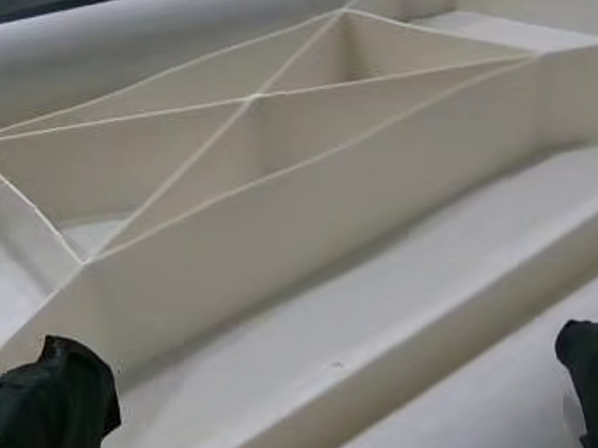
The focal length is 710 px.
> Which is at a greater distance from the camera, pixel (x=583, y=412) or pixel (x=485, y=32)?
Pixel (x=485, y=32)
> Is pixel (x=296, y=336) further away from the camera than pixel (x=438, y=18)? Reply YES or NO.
NO
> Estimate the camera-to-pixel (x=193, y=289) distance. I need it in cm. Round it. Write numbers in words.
Seventeen centimetres
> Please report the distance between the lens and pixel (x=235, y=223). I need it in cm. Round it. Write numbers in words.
Seventeen centimetres
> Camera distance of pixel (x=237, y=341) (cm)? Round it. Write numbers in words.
Seventeen centimetres
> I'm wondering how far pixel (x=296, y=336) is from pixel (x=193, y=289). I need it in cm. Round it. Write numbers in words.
Three centimetres
